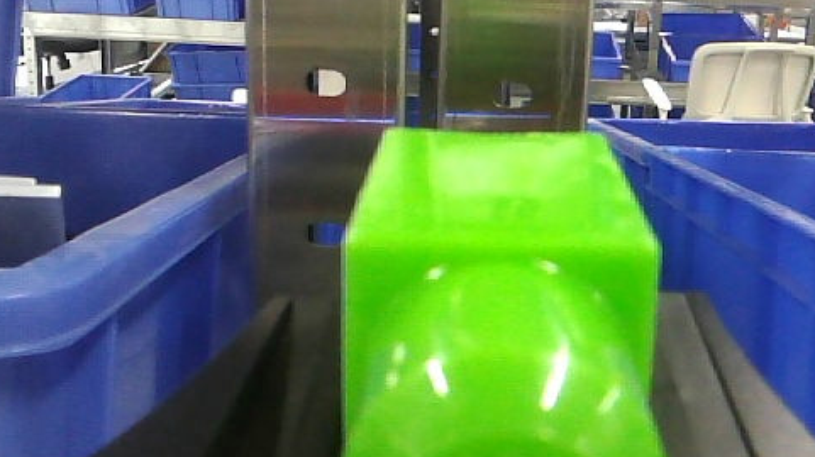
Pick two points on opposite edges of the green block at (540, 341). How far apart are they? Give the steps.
Actual size ≈ 3.3 cm
Opposite edges: (343, 341), (654, 341)
Apparent size = 654 − 343 = 311 px
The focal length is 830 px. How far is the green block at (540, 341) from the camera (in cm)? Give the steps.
Depth = focal length × actual size ÷ apparent size = 830 × 3.3 ÷ 311 = 8.8 cm
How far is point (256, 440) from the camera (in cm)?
8.7
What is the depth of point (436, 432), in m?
0.076
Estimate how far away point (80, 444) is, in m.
0.239
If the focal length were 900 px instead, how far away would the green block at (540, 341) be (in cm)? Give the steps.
Depth = focal length × actual size ÷ apparent size = 900 × 3.3 ÷ 311 = 9.5 cm
